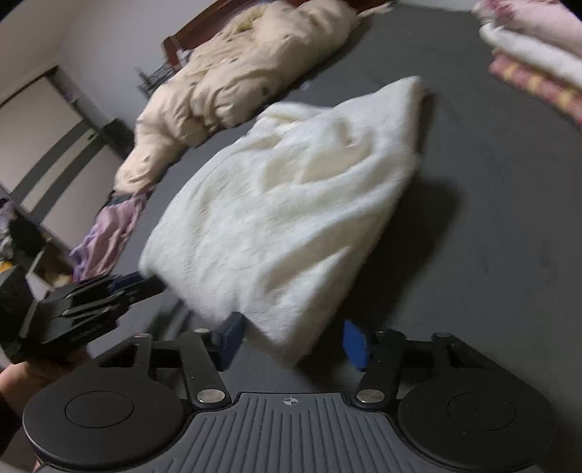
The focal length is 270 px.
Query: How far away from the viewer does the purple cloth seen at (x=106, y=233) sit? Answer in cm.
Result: approx. 54.7 cm
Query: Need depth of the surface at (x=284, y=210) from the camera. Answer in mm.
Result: approx. 139 mm
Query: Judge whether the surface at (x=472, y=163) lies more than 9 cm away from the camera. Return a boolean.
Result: true
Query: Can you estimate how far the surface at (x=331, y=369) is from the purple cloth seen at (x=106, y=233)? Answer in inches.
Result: approx. 24.5 in
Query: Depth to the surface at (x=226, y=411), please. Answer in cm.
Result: approx. 5.2 cm
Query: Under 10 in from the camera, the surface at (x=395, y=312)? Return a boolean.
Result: true
